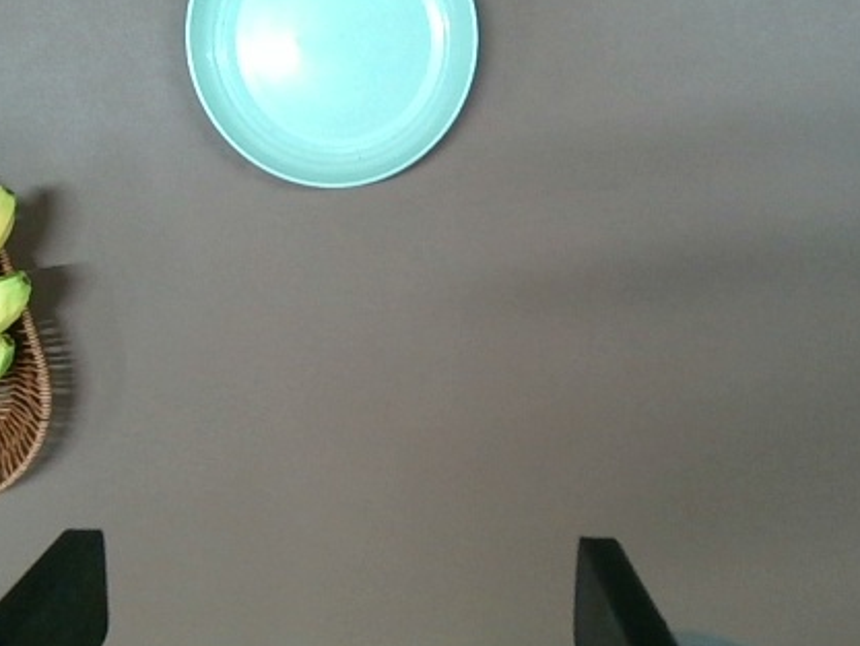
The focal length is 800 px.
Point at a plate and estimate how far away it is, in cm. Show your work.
Position in the image: (333, 15)
Opposite edges: (186, 36), (477, 36)
Apparent size = 477 − 186 = 291 px
True size ≈ 20.0 cm
Depth = focal length × true size ÷ apparent size = 800 × 20.0 ÷ 291 = 55.0 cm
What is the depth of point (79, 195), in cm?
58.8
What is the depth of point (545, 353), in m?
0.619
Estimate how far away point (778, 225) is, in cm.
59.9
